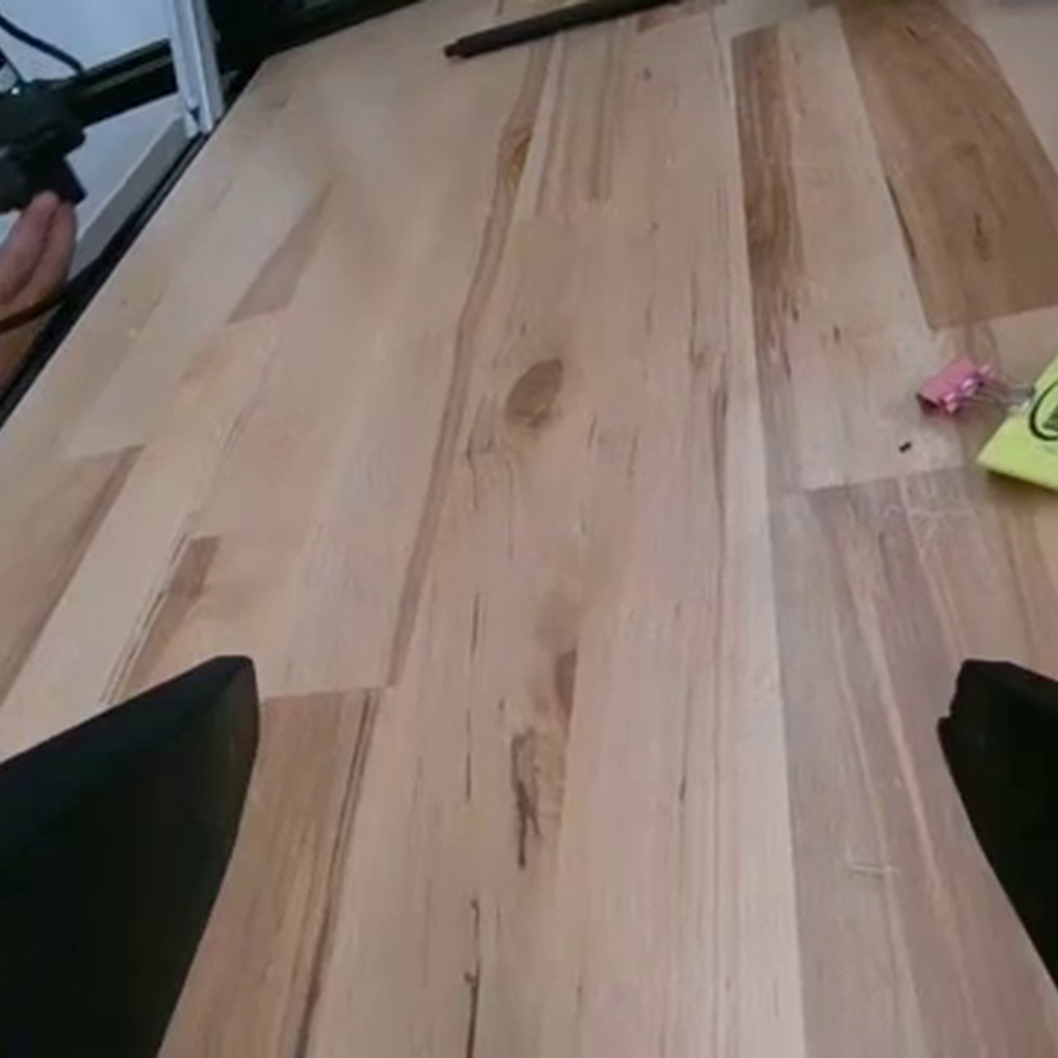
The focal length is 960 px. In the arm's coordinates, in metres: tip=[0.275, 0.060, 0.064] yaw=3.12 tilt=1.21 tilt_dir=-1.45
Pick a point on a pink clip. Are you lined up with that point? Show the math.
Pink clip: pixel (944, 395)
Where the gripper would land if it went straight down: (746, 966)
Offset right in the image ≈ 0.068 m
Offset up in the image ≈ 0.120 m
Image right, in the arm's axes = (cos(yaw), sin(yaw)) = (cos(3.12), sin(3.12)) = (-1.000, 0.022)
Image up, in the arm's axes = (-sin(yaw), cos(yaw)) = (-0.022, -1.000)
Move = offset right * image right + offset up * image up = 0.068 * (-1.000, 0.022) + 0.120 * (-0.022, -1.000) = (-0.071, -0.119) m
New position = tip + move = (0.275, 0.060) + (-0.071, -0.119) = (0.204, -0.059) m
Length of the move = sqrt((-0.071)^2 + (-0.119)^2) = 0.139 m
Lined up (within 0.02 m)? 0.139 >= 0.02, so no
